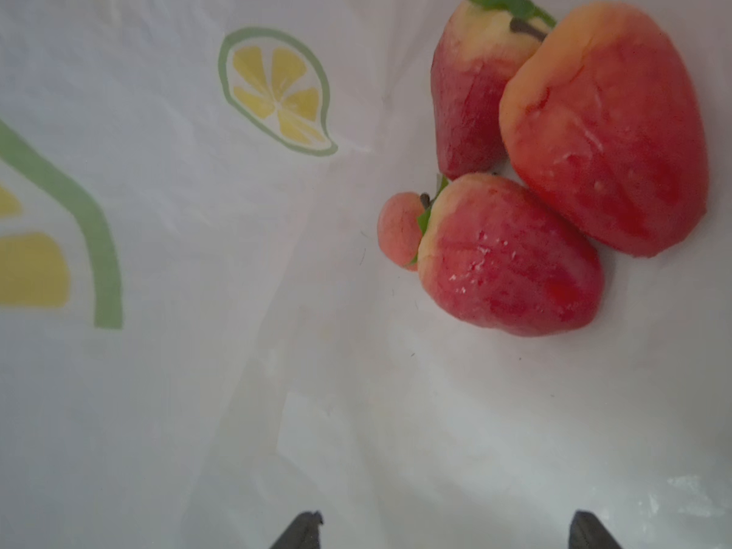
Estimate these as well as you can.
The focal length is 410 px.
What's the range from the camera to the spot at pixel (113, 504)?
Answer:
The depth is 14.9 in.
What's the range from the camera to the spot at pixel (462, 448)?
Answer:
The depth is 7.2 in.
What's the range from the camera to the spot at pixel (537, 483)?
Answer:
The depth is 5.9 in.
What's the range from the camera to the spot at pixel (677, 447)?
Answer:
The depth is 4.5 in.
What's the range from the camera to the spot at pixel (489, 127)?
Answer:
The depth is 6.2 in.
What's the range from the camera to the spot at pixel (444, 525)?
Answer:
The depth is 7.5 in.
